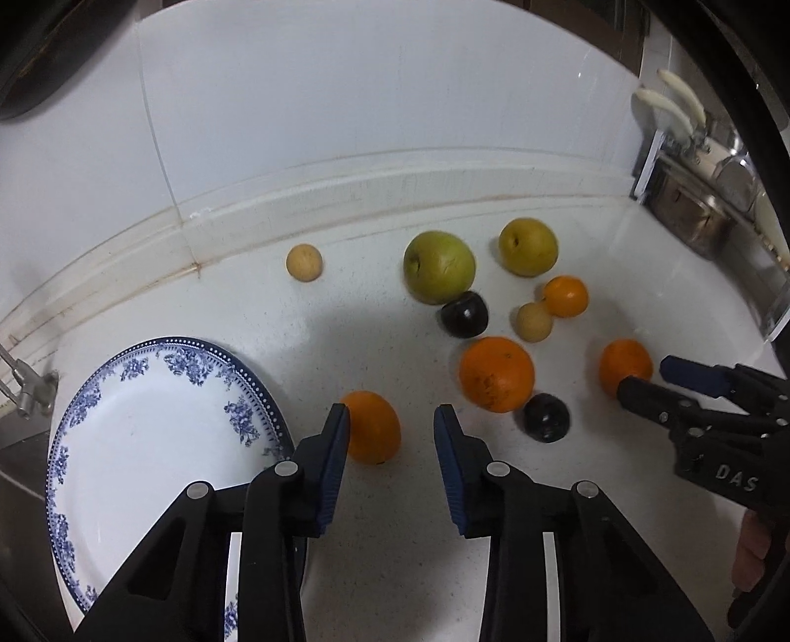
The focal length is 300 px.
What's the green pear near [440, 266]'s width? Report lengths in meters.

Probably around 0.047 m.

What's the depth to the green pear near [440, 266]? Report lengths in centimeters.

17.8 cm or so.

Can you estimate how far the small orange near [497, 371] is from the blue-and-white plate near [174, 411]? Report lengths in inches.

Roughly 7.3 in.

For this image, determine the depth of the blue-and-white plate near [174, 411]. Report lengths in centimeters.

Somewhere near 14.5 cm.

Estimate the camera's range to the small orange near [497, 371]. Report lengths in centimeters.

The camera is 13.8 cm from the small orange near [497, 371].

